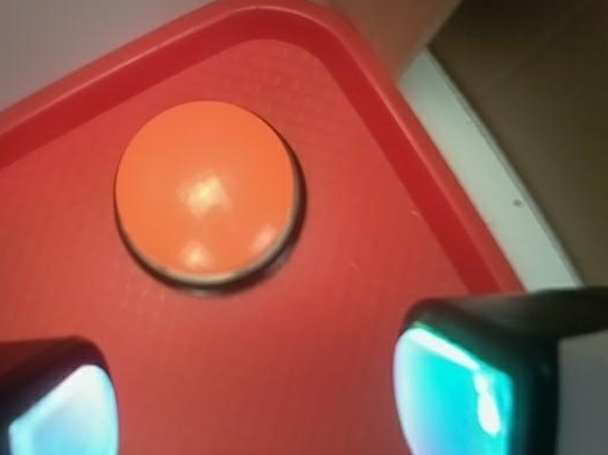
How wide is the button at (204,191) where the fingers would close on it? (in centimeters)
7.4 cm
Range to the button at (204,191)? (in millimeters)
151 mm
